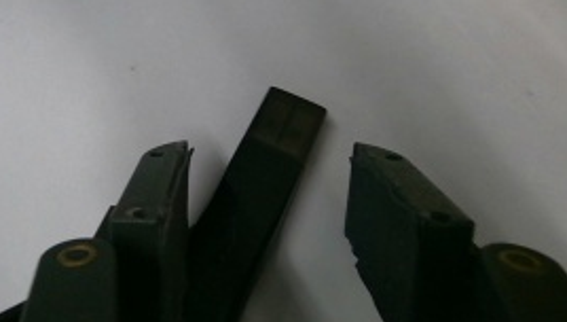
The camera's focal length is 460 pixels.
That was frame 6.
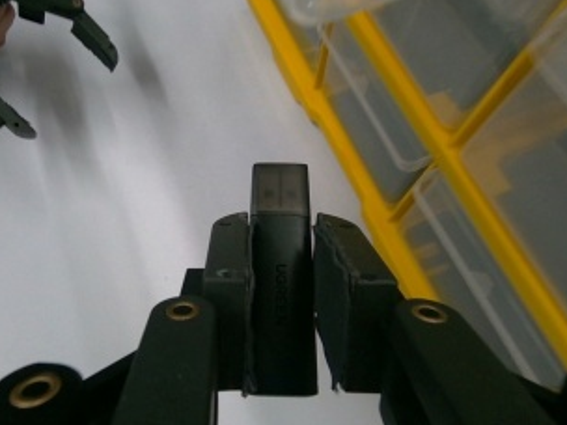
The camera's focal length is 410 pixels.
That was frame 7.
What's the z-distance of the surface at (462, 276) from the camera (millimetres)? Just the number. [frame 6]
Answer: 71
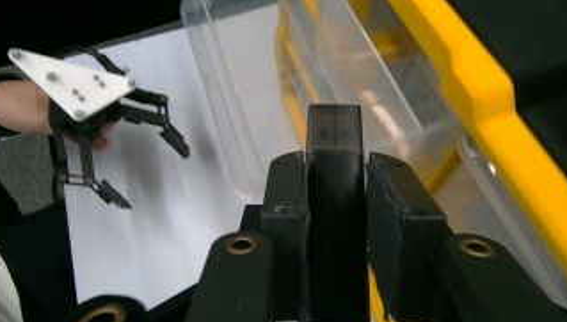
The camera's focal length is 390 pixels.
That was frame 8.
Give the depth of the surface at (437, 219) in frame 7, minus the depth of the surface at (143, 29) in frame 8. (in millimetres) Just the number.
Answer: -1019
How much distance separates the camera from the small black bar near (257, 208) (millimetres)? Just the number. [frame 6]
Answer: 89
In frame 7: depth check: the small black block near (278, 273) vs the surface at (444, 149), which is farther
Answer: surface at (444, 149)
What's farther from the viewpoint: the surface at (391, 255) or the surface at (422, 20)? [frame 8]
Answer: surface at (422, 20)
